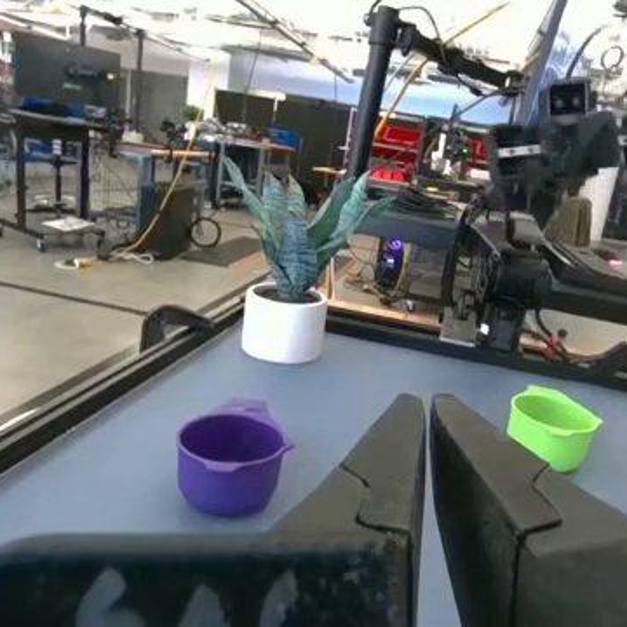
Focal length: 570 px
1. A point one quarter of the way from the green cup at pixel (x=542, y=436) toward the purple cup at pixel (x=234, y=444) lies on which side of the green cup at pixel (x=542, y=436), left or right?
Left
2. Nudging the green cup at pixel (x=542, y=436) sideways with fingers on its right side in the camera's view: away from the gripper or toward the gripper?
Toward the gripper
